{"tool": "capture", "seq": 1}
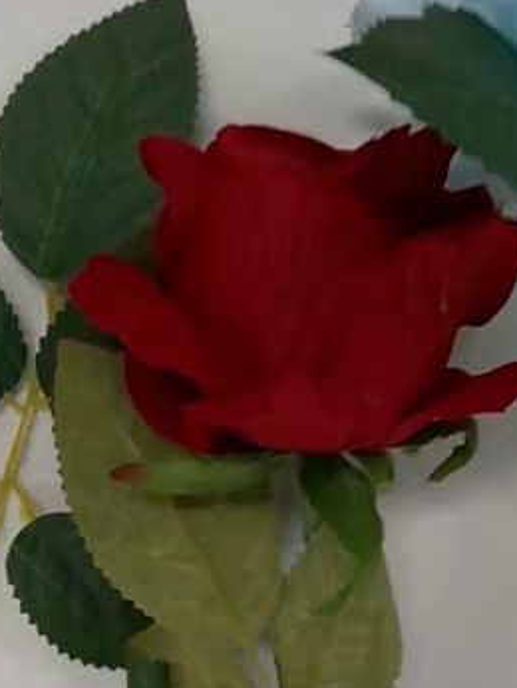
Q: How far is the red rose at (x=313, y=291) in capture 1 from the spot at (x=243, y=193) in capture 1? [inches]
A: approx. 0.8 in
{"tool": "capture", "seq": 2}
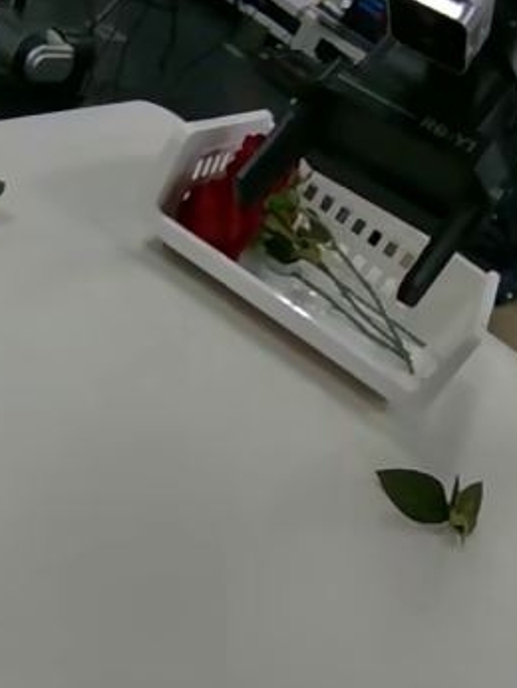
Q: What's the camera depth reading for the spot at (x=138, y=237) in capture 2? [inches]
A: approx. 32.9 in
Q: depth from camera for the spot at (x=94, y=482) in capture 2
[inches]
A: approx. 20.4 in
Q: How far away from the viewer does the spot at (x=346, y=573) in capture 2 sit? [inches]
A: approx. 22.3 in
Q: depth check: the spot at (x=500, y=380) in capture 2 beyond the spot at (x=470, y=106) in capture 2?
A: yes
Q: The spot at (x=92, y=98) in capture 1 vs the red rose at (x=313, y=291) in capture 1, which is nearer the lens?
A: the red rose at (x=313, y=291) in capture 1
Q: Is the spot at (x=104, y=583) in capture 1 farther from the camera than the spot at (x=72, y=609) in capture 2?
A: no
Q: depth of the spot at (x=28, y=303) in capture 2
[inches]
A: approx. 25.4 in
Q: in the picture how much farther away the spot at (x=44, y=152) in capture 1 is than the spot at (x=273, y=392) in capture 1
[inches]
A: approx. 2.2 in
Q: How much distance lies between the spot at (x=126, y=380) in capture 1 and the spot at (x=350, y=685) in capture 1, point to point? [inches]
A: approx. 3.3 in
